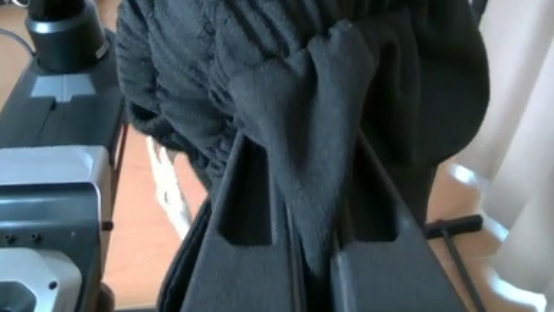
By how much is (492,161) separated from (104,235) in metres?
1.22

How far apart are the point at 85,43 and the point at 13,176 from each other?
0.18m

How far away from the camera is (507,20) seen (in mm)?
1091

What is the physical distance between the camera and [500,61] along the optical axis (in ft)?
3.83

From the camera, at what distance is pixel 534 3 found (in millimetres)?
1004

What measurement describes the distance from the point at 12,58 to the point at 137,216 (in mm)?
1221

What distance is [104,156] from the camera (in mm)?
493

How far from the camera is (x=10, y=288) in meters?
0.41

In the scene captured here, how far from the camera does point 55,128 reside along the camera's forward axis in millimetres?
518

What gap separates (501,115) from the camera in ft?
4.13

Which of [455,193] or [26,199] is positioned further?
[455,193]

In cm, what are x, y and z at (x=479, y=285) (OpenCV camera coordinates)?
(55.6, 35.6, 131.8)

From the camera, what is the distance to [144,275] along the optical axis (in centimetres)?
136.8

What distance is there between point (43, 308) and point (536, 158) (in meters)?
1.10

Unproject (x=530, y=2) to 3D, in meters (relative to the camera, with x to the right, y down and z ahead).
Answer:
(0.561, -0.341, 1.015)

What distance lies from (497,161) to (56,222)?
1.25m

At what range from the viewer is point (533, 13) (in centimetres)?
102.1

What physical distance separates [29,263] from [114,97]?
0.711 ft

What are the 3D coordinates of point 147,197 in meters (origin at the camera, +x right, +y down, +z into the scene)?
(-0.438, 0.141, 1.543)
